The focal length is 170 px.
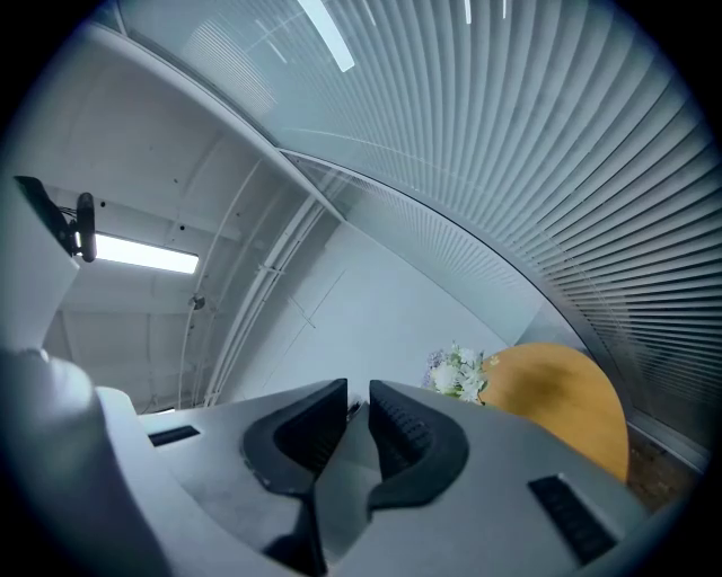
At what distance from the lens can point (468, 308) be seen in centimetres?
122.9

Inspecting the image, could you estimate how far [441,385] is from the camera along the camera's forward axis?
0.290 meters

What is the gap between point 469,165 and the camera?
26.4 cm

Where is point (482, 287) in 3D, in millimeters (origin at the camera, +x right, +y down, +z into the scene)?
(582, -2, 720)

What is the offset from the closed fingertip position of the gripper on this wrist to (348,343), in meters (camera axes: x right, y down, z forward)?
(-0.140, 0.548, 1.695)

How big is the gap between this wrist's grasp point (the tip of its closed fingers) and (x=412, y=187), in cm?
55.5

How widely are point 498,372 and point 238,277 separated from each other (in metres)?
2.837

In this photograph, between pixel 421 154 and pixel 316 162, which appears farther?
pixel 316 162

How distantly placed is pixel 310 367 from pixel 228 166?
255.4cm

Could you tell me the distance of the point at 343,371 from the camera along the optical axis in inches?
69.64

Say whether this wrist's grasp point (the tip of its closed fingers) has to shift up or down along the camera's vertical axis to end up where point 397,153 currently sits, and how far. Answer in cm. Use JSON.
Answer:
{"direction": "up", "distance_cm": 41.4}

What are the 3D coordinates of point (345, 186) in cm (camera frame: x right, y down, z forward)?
(-9.0, -58.4, 88.6)

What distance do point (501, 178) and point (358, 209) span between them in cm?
100.5

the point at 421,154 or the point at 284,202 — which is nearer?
the point at 421,154

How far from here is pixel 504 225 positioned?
32.7cm

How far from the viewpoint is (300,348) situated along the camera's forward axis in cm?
205.8

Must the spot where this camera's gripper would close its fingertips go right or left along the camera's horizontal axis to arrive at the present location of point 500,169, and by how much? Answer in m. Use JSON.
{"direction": "right", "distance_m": 0.259}

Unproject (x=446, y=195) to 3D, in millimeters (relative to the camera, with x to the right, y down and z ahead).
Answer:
(232, -255, 405)

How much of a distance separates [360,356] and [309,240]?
161.4 centimetres

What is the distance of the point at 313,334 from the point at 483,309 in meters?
1.798

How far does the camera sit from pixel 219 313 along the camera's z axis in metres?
2.154

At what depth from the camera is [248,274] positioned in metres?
2.208

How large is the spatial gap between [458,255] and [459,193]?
0.341 meters

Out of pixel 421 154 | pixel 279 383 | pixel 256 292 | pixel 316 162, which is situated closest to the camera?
pixel 421 154

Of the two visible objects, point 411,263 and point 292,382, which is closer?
point 411,263

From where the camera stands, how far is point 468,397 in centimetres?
25.1

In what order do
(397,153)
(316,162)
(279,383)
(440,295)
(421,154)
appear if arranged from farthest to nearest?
(279,383), (440,295), (316,162), (397,153), (421,154)
